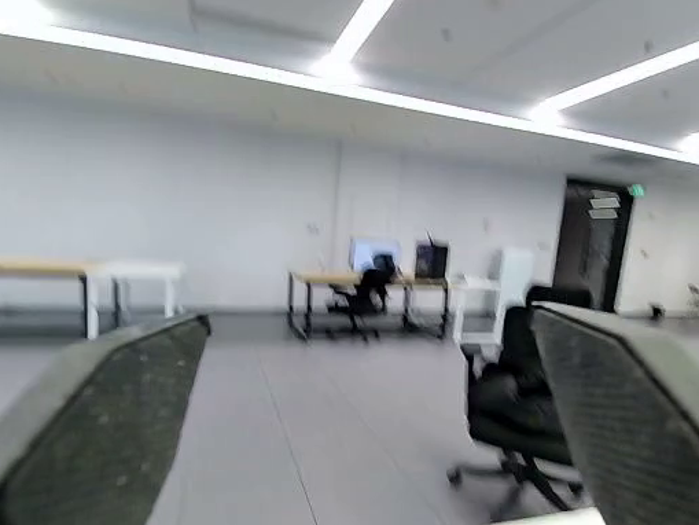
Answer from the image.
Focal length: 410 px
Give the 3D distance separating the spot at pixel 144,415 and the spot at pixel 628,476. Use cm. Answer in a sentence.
The distance from the spot at pixel 144,415 to the spot at pixel 628,476 is 7.8 centimeters.
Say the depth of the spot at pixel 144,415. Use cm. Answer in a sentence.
The camera sees the spot at pixel 144,415 at a depth of 6.7 centimeters.
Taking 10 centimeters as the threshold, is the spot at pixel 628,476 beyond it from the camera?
nope
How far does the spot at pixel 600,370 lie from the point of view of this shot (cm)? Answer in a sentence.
In this image, the depth of the spot at pixel 600,370 is roughly 7.0 centimeters.
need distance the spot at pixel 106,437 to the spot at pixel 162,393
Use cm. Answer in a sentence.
The spot at pixel 106,437 and the spot at pixel 162,393 sit about 1.5 centimeters from each other.
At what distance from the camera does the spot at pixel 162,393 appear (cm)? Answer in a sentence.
From the viewpoint of this photo, the spot at pixel 162,393 is 7.3 centimeters away.
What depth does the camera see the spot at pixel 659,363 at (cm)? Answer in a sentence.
Looking through the camera, the spot at pixel 659,363 is about 6.2 centimeters away.
